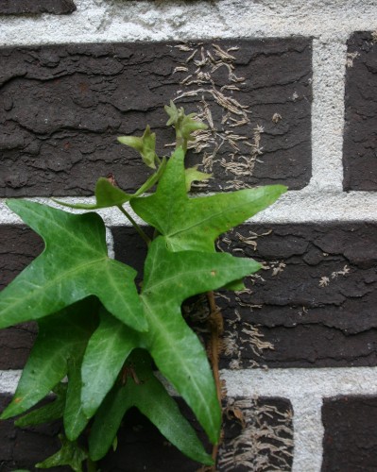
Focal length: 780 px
Q1. What does the ivy stem at (135, 225) measure across in millimetres?
A1. 2 millimetres

Q2. Would a 90 millimetres slot accommodate the green ivy leaf at (174, 328) widthwise? Return a boolean.
A2. true

